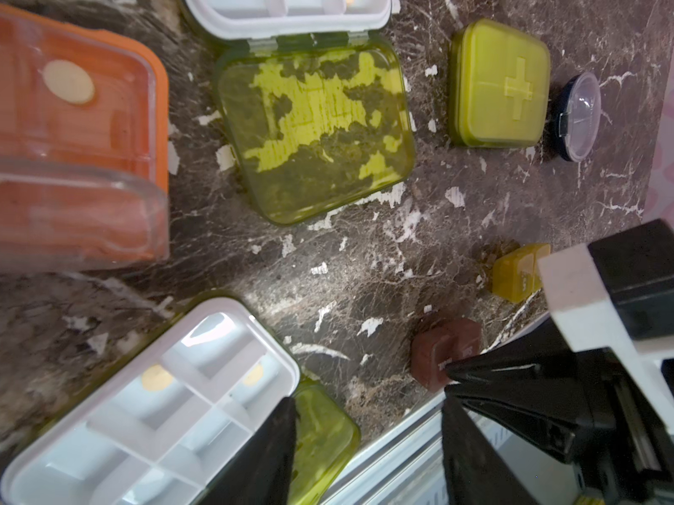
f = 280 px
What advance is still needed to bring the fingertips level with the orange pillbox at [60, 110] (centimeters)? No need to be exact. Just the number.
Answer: 3
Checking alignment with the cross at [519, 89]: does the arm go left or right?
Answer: right
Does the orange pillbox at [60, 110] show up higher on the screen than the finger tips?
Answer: yes
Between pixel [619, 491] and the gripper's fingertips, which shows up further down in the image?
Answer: pixel [619, 491]
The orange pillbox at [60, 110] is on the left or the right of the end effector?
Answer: left
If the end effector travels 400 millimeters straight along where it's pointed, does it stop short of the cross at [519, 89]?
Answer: no
